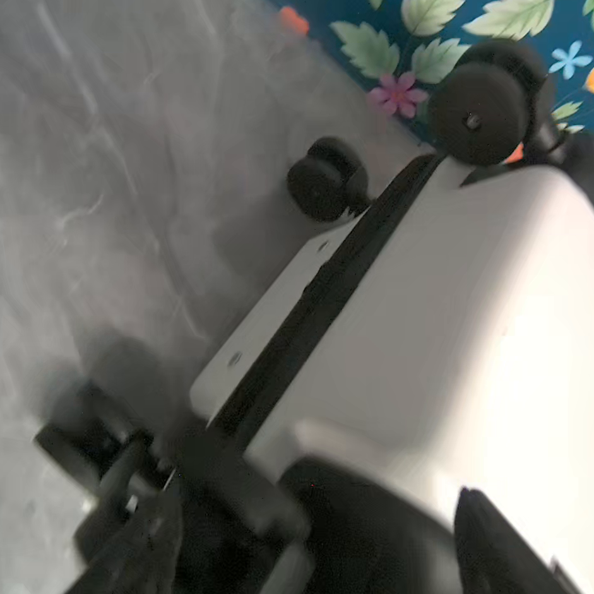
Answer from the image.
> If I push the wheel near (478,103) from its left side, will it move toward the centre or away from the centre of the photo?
away from the centre
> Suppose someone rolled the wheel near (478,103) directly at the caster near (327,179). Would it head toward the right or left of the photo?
left
